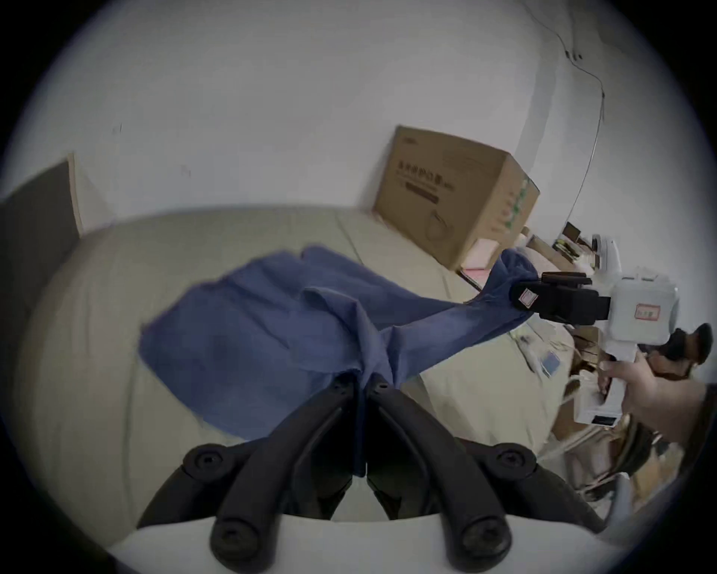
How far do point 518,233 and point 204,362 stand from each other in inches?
50.49

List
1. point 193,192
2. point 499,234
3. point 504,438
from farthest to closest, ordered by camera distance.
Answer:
point 499,234 > point 193,192 > point 504,438

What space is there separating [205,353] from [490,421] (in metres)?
0.50

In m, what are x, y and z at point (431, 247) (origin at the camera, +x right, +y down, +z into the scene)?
(0.299, -0.166, 0.828)

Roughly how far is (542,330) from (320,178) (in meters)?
1.09

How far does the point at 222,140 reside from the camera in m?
0.56

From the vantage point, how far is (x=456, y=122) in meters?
0.96

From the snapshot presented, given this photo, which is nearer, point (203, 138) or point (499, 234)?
point (203, 138)

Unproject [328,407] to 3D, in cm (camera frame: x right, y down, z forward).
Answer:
(-1.2, 4.7, 7.5)

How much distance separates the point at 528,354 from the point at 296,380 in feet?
2.00

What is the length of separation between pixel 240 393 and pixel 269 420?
0.05 m

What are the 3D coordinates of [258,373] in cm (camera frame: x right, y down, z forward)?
(-13.7, 11.7, 25.3)

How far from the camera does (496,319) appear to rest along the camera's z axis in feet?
0.72

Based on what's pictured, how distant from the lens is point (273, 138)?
658 mm

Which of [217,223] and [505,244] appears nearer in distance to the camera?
[217,223]

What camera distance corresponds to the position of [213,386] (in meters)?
0.22

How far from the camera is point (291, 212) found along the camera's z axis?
31.20 inches

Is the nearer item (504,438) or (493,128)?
(504,438)

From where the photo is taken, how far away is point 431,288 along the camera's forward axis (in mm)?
600

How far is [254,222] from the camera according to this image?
650mm

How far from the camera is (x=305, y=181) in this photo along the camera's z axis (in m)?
0.85

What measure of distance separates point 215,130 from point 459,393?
1.07 m

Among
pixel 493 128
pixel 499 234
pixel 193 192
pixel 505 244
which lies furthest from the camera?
pixel 493 128
